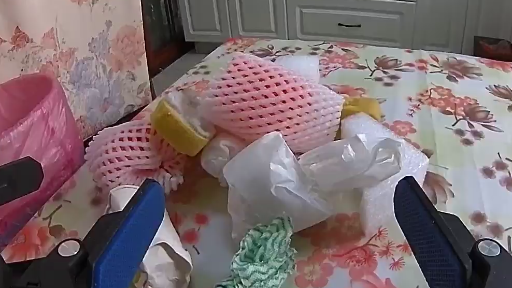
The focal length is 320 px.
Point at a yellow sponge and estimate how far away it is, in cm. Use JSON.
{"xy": [175, 117], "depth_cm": 25.2}
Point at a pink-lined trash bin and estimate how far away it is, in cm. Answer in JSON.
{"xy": [37, 108], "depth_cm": 29.0}
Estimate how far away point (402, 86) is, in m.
0.422
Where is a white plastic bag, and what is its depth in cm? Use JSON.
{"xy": [267, 181], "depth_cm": 21.5}
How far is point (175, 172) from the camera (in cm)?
27.3
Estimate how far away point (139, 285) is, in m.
0.186
